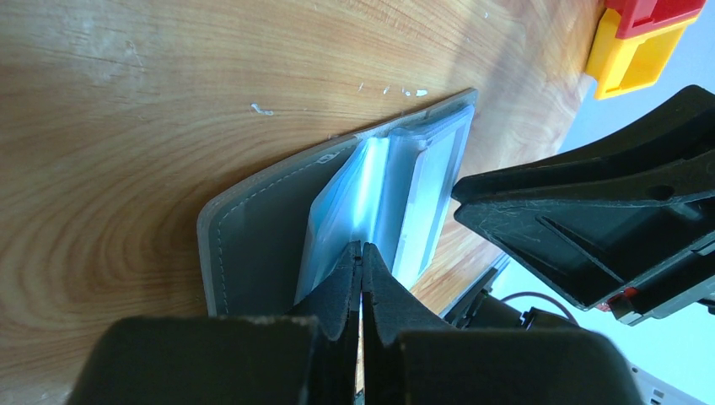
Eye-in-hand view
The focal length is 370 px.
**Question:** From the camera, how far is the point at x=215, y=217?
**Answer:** 8.3 centimeters.

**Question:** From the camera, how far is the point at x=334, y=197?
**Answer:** 11.7 centimeters.

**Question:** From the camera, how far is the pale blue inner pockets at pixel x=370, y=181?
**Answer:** 13.4 centimeters.

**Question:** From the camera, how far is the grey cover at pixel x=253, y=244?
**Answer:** 9.8 centimeters.

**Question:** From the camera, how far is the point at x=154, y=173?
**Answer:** 7.2 centimeters.

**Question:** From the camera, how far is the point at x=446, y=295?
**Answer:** 37.5 centimeters.

